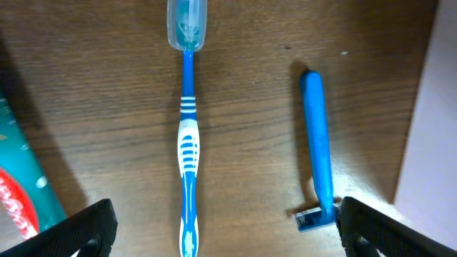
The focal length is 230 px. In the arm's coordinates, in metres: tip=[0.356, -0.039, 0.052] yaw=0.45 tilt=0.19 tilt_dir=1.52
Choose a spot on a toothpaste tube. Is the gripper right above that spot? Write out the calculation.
Toothpaste tube: at (31, 203)
Spot straight below the gripper: (219, 153)
Error right in the picture ≈ -0.108 m
Error up in the picture ≈ -0.019 m
Picture right, in the arm's axes = (cos(yaw), sin(yaw)) = (cos(0.45), sin(0.45)) = (0.900, 0.435)
Picture up, in the arm's axes = (-sin(yaw), cos(yaw)) = (-0.435, 0.900)
Move = error right * picture right + error up * picture up = -0.108 * (0.900, 0.435) + (-0.019) * (-0.435, 0.900) = (-0.089, -0.064) m
New position = tip + move = (0.356, -0.039) + (-0.089, -0.064) = (0.267, -0.103) m
Distance to move = sqrt((-0.089)^2 + (-0.064)^2) = 0.110 m
Lined up (within 0.02 m)? 0.110 >= 0.02, so no
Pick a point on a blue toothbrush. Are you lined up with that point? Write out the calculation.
Blue toothbrush: at (186, 11)
Spot straight below the gripper: (219, 153)
Error right in the picture ≈ -0.016 m
Error up in the picture ≈ 0.081 m
Picture right, in the arm's axes = (cos(yaw), sin(yaw)) = (cos(0.45), sin(0.45)) = (0.900, 0.435)
Picture up, in the arm's axes = (-sin(yaw), cos(yaw)) = (-0.435, 0.900)
Move = error right * picture right + error up * picture up = -0.016 * (0.900, 0.435) + 0.081 * (-0.435, 0.900) = (-0.050, 0.066) m
New position = tip + move = (0.356, -0.039) + (-0.050, 0.066) = (0.306, 0.027) m
Distance to move = sqrt((-0.050)^2 + 0.066^2) = 0.083 m
Lined up (within 0.02 m)? 0.083 >= 0.02, so no
